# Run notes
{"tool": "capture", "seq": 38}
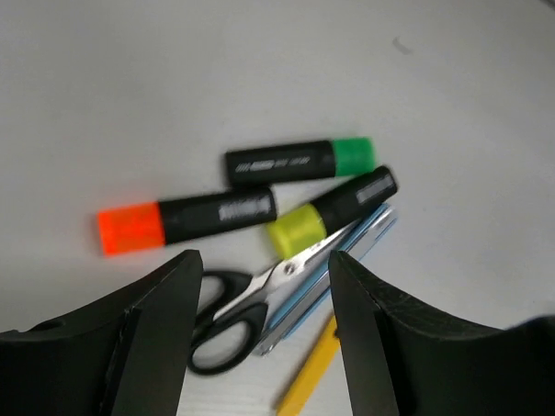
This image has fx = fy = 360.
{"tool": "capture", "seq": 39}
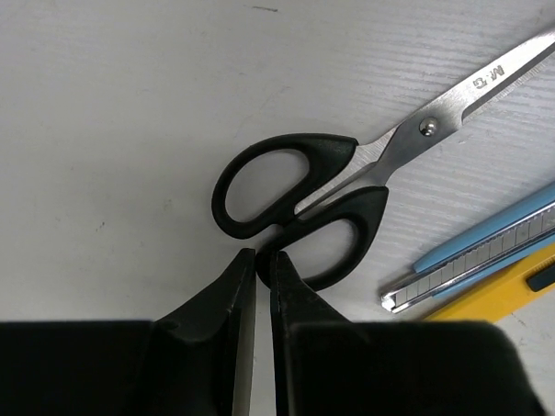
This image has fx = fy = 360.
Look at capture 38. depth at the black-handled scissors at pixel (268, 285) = 9.3 inches.
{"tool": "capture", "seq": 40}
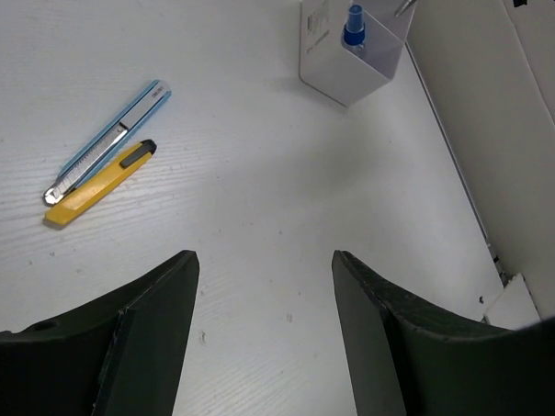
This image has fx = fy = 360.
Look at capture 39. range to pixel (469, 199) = 5.4 inches.
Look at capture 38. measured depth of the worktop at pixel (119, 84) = 8.3 inches.
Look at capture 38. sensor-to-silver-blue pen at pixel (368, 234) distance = 10.1 inches.
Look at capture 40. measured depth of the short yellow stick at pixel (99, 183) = 10.4 inches.
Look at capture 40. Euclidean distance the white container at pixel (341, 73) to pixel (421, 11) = 15.6 inches.
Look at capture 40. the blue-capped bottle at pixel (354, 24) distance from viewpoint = 15.0 inches.
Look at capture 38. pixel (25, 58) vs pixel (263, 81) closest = Pixel (25, 58).
